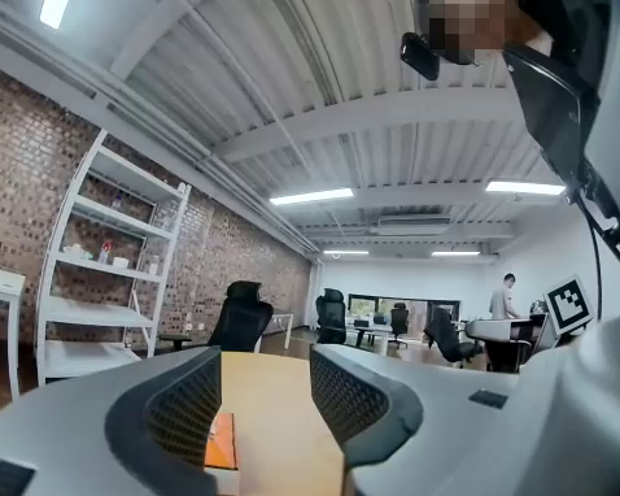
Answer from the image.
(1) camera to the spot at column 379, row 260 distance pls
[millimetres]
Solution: Roughly 5880 millimetres.
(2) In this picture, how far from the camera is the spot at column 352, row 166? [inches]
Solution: Roughly 111.3 inches.
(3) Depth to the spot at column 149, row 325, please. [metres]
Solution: Roughly 1.324 metres.
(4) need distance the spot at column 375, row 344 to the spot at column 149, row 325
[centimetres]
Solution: Roughly 507.8 centimetres.
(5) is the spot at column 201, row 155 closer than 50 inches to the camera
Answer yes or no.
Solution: No.
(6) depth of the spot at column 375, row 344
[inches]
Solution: Roughly 192.3 inches.
